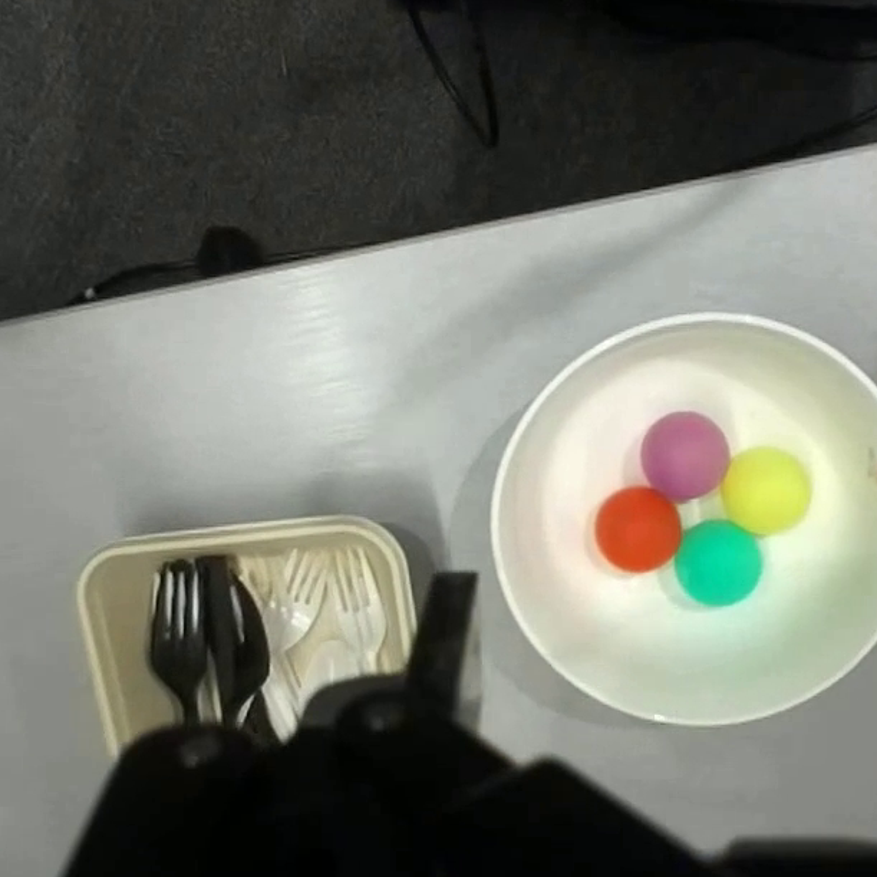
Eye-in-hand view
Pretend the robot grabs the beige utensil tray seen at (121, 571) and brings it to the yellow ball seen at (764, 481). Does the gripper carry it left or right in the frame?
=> right
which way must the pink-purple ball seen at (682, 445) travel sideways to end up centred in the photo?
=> left
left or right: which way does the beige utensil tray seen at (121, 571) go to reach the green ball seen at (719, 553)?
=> right
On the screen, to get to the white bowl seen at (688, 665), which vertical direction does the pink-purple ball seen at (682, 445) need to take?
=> down
